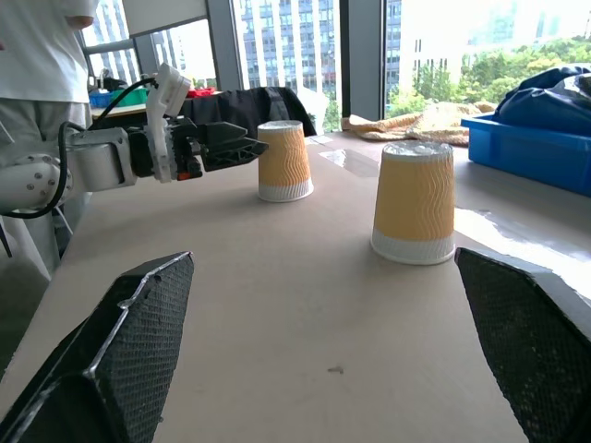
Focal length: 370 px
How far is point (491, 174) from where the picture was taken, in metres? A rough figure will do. 0.47 m
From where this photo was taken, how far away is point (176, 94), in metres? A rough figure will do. 0.34 m
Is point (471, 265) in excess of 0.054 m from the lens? yes
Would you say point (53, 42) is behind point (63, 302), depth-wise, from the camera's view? yes
